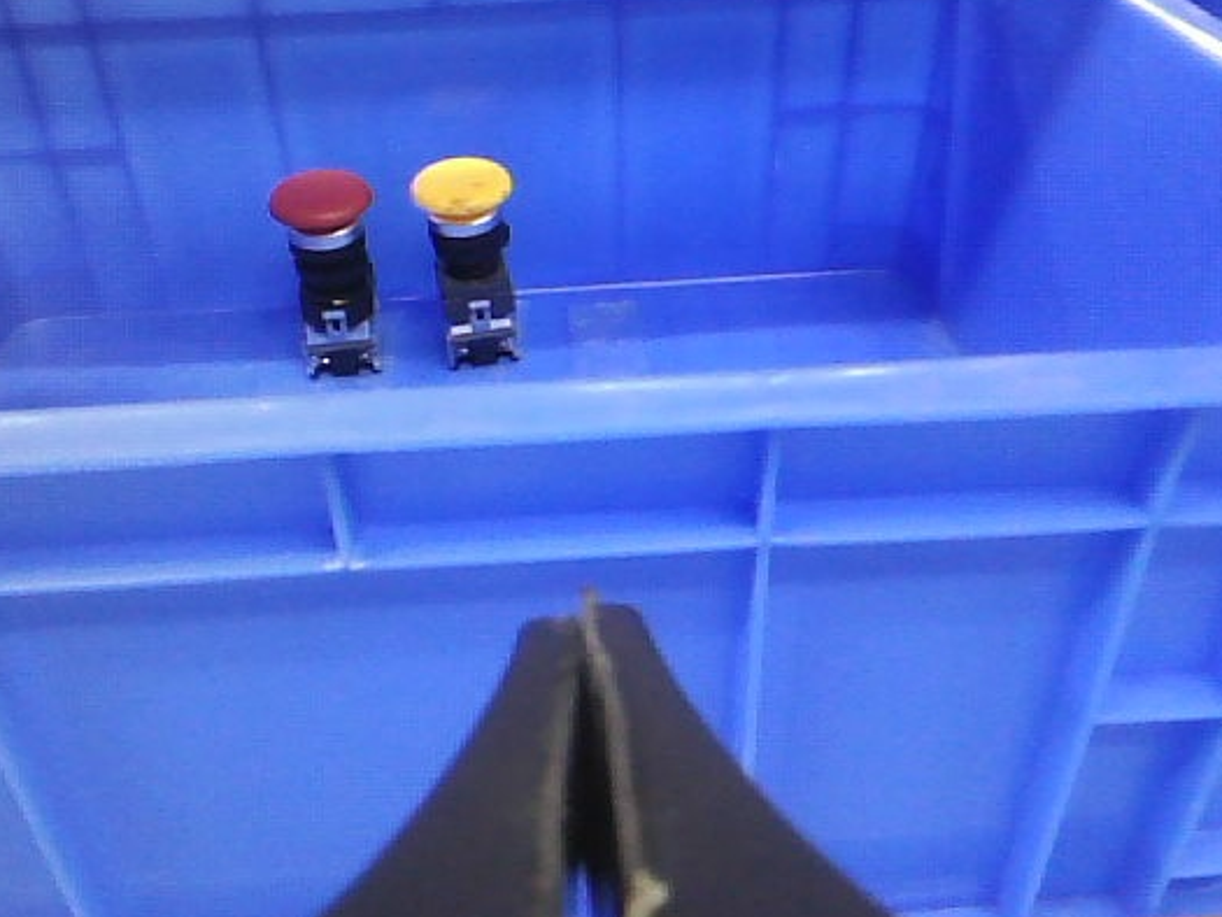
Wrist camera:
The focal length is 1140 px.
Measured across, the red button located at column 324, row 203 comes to 3.8 centimeters.
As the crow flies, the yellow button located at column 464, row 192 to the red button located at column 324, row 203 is 5.3 centimeters.
